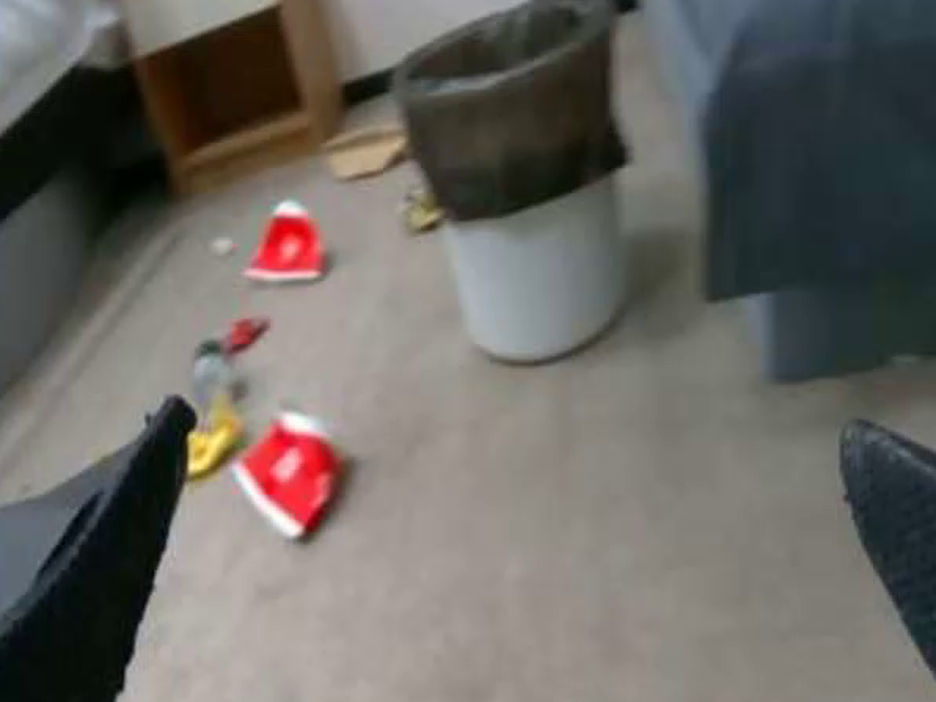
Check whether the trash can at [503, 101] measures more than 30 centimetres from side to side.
no
